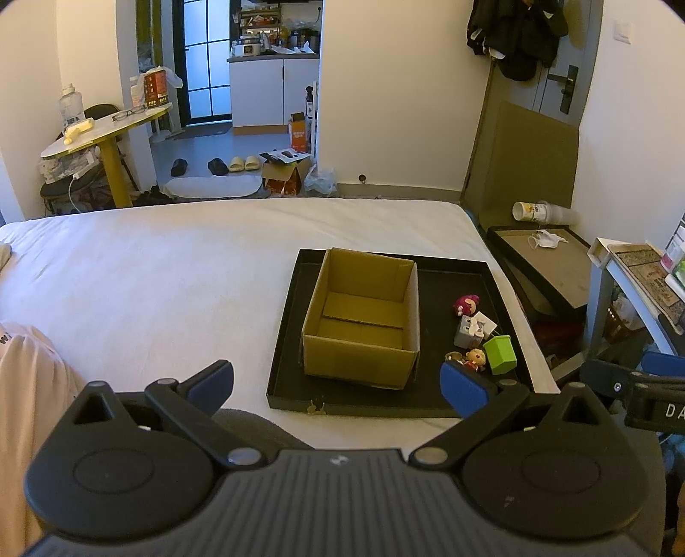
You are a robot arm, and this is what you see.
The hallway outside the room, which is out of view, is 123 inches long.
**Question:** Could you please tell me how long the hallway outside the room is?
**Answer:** The hallway outside the room is 123 inches long.

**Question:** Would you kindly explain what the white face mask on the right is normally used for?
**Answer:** It is normally worn over the nose and mouth to help block germs and dust.

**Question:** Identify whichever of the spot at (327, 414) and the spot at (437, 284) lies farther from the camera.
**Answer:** spot at (437, 284)

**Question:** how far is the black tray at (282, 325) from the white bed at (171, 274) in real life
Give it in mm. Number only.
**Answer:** 314

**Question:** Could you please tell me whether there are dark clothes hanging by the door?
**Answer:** Yes, there are.

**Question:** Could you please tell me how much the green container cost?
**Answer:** I'm sorry, but I can't tell its price from the photo.

